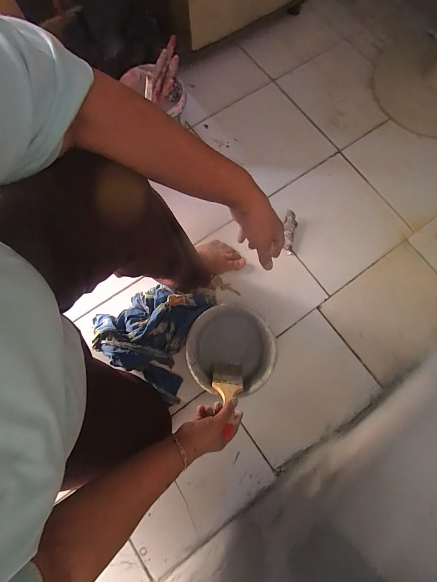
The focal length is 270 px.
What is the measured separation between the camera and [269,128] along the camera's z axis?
81.0cm

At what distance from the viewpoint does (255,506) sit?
1.772ft

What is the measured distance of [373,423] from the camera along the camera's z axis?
1.853ft

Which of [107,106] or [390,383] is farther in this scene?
[390,383]

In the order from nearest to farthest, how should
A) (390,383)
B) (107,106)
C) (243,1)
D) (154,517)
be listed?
(107,106) < (154,517) < (390,383) < (243,1)

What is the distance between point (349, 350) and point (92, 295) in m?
0.644

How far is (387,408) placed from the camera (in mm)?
576

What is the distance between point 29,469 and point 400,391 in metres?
0.685

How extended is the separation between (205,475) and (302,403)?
0.910 ft

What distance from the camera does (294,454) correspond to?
0.605 meters

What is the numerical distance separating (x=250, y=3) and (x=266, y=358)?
1.002 meters

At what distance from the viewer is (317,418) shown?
635mm

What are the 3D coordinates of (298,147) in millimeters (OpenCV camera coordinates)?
(238, -429, 792)

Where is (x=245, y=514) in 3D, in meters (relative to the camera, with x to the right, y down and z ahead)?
(0.056, 0.452, 0.537)

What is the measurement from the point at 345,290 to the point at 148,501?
611 mm

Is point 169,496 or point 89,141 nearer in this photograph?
point 89,141

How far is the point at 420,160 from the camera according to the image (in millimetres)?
772

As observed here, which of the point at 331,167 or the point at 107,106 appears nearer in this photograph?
the point at 107,106

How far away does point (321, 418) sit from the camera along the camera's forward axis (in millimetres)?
635

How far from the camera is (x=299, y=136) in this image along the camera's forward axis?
801 millimetres

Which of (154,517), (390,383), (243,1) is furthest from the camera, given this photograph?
(243,1)

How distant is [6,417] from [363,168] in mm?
963

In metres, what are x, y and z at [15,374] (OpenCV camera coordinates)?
(-0.162, 0.067, 0.212)
